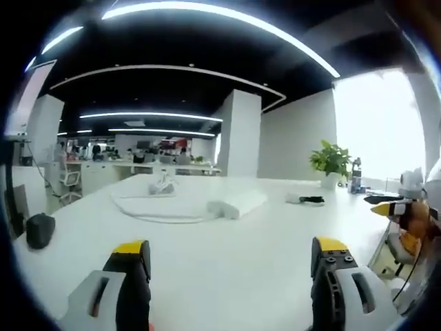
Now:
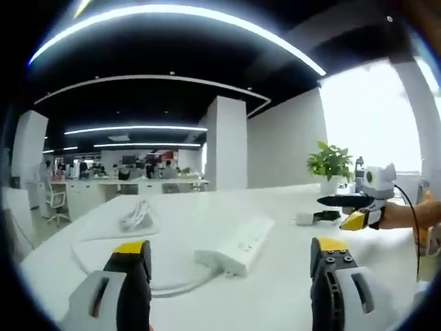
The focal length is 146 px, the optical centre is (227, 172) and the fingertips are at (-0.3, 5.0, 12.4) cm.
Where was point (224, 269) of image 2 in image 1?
[225, 215]
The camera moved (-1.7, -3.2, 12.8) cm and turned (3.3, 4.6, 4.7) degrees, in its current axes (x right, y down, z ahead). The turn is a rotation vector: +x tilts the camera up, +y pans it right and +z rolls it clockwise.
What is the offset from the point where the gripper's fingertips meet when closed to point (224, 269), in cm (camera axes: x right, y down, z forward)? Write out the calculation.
Match in image 1: (225, 215)
Lens distortion: too large to triangulate
Depth ≈ 19.0 cm
Right of the camera ≈ -0.3 cm
Down from the camera ≈ 15.0 cm
From the fingertips = (right, down, depth) - fingertips = (-0.3, 15.0, 19.0) - (-0.3, 5.0, 12.4) = (0.0, 10.0, 6.6) cm
Is that point where the fingertips would close? no
